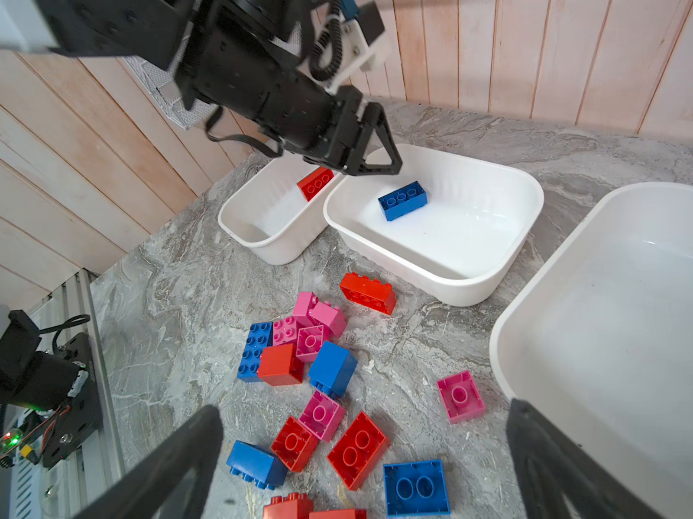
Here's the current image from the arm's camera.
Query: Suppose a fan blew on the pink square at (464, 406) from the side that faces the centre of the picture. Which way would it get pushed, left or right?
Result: right
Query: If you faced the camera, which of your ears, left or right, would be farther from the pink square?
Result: right
